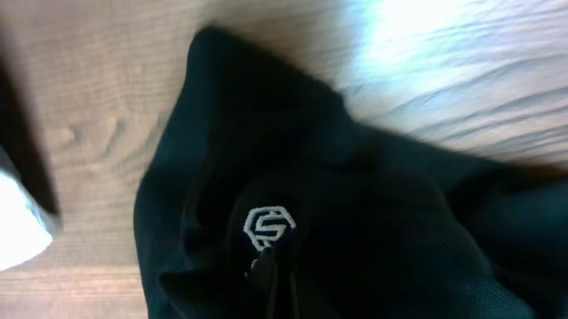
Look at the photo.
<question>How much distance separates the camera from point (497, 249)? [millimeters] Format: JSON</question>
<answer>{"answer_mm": 164}</answer>
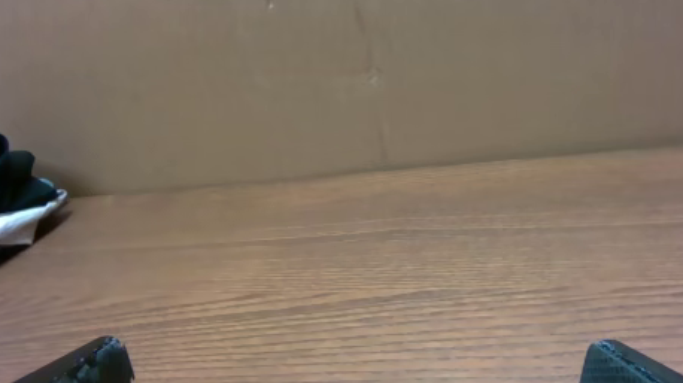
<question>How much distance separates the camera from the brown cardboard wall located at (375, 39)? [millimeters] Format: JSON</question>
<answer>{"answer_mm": 562}</answer>
